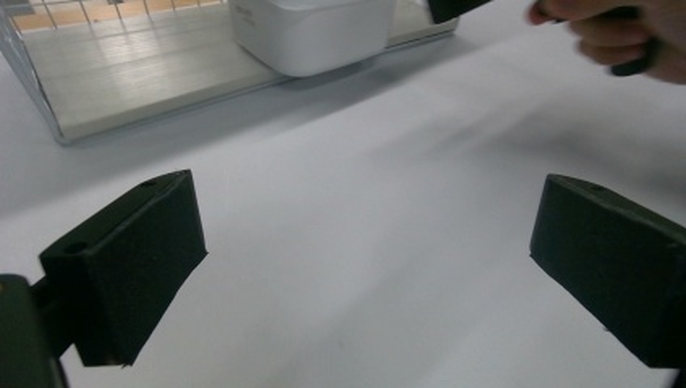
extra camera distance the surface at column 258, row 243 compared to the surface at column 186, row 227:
4.0 inches
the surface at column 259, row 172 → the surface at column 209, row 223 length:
1.9 inches
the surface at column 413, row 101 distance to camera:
11.7 inches
